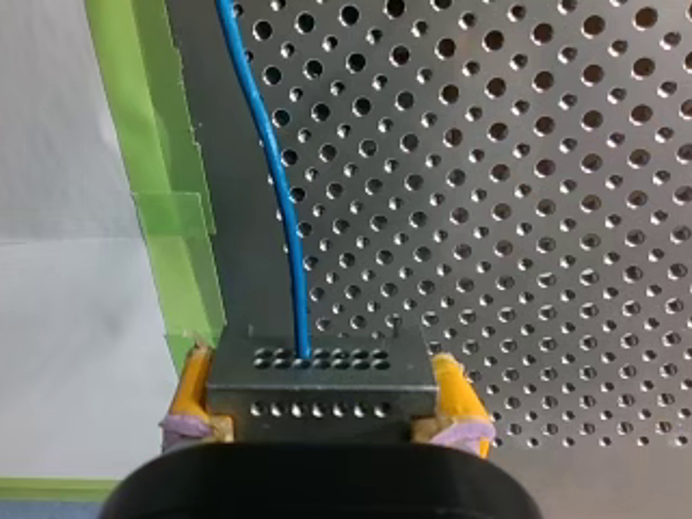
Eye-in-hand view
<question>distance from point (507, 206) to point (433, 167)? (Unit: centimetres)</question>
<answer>The distance is about 4.1 cm.</answer>
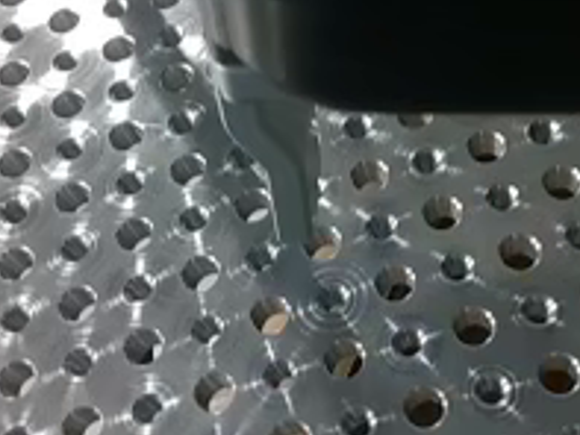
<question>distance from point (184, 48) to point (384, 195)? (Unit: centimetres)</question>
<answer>The distance is about 7.2 cm.</answer>
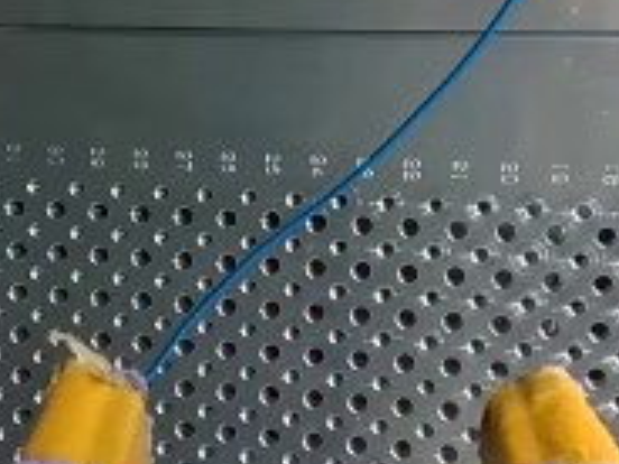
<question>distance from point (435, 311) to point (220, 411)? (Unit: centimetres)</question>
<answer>The distance is about 10.9 cm.</answer>
